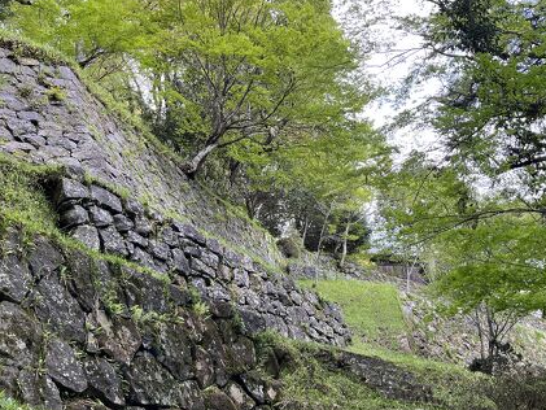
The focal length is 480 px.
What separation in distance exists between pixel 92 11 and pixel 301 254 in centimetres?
1526

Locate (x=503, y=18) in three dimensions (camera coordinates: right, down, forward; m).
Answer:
(3.33, -2.68, 7.06)

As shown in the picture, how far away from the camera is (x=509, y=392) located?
6.75m

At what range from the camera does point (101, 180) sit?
7.84 metres

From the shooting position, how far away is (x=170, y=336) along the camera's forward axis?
21.3 ft

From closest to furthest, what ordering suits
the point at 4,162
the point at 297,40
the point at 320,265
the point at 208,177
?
the point at 4,162 < the point at 297,40 < the point at 208,177 < the point at 320,265

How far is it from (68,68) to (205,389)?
25.2 feet

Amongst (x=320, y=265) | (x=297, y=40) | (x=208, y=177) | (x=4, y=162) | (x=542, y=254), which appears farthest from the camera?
(x=320, y=265)

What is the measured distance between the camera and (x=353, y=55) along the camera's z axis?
343 inches

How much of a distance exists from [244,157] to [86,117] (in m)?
5.71

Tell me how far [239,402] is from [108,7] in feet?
31.7

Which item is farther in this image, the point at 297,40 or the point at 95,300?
the point at 297,40

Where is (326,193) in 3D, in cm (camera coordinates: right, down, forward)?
(213, -43, 1935)

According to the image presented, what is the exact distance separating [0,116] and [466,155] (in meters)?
7.72

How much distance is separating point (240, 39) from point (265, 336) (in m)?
6.34

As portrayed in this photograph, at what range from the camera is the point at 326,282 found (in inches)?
841

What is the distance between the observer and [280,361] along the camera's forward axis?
8598 millimetres

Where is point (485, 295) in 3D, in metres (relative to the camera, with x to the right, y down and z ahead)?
(2.54, 1.08, 5.75)

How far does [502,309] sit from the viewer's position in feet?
18.6

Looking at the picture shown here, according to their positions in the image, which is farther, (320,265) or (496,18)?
(320,265)

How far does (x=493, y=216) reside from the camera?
6.97 metres

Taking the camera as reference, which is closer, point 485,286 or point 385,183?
point 485,286

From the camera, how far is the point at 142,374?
5717 mm
